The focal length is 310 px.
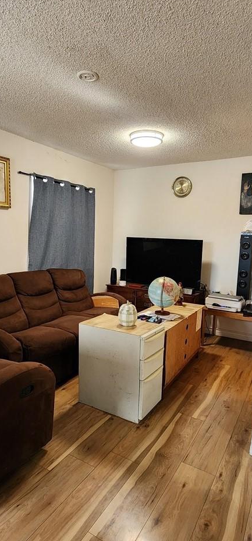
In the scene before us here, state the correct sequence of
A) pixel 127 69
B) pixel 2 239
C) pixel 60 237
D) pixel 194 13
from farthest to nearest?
pixel 60 237 > pixel 2 239 > pixel 127 69 > pixel 194 13

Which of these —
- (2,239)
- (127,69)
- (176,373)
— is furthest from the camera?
(2,239)

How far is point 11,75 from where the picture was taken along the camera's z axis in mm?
2050

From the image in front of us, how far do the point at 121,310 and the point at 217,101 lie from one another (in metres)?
1.75

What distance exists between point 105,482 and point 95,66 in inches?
96.5

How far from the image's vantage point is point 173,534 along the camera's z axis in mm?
1419

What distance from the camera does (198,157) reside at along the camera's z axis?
4140mm

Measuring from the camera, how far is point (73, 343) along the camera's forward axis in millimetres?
2839

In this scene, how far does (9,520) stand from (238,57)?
2.73 meters

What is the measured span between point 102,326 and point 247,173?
2.99 m

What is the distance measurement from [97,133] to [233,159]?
1.94m

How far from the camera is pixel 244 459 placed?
6.34 ft

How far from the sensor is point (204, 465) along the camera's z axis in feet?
6.12

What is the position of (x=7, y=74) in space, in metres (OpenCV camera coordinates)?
(-0.79, -1.30, 2.03)

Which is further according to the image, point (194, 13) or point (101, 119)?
point (101, 119)

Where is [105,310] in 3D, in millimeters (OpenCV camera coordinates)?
(-263, 490, 3776)

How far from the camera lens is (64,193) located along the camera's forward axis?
400cm

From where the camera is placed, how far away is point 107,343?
2.25 m

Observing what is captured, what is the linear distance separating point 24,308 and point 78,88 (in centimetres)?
204

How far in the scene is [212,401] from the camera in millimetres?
2611

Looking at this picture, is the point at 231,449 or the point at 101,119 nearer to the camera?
the point at 231,449

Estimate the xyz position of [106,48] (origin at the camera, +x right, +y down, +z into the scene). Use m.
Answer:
(-0.11, -1.24, 1.75)

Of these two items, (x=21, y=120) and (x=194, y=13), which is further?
(x=21, y=120)
